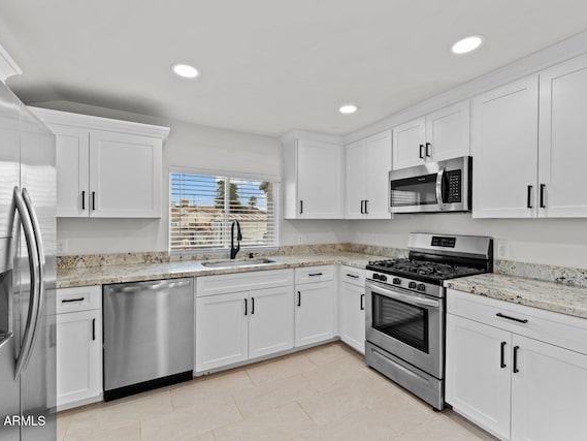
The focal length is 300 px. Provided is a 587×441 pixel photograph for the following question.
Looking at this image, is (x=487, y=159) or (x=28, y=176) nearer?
(x=28, y=176)

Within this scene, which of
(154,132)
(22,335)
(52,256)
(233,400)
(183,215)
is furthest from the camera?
(183,215)

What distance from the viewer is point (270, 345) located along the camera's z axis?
296cm

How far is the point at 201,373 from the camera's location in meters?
2.67

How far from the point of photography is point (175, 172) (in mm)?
3229

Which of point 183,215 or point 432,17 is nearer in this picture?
point 432,17

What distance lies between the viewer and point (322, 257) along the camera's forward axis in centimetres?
355

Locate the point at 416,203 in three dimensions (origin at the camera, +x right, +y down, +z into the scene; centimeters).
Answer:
(116, -15, 277)

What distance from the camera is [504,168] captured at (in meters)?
2.11

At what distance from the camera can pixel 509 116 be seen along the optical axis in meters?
2.08

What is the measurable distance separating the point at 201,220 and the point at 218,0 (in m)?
2.29

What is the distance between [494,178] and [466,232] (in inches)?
25.9

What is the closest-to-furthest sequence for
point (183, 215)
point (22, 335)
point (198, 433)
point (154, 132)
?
point (22, 335)
point (198, 433)
point (154, 132)
point (183, 215)

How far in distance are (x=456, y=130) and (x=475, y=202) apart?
0.62m

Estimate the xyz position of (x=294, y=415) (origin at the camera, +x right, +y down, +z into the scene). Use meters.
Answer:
(0.01, 1.41, 2.15)

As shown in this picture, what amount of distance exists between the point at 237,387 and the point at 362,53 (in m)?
2.72

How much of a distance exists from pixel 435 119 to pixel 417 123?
0.64ft

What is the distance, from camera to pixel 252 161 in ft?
12.0

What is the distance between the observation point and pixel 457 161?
7.87 ft

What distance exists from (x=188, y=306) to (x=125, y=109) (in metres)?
1.97

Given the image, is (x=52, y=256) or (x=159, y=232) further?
(x=159, y=232)

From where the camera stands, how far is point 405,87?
2.40m

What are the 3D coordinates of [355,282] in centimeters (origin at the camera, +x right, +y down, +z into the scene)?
(65, 65, 310)
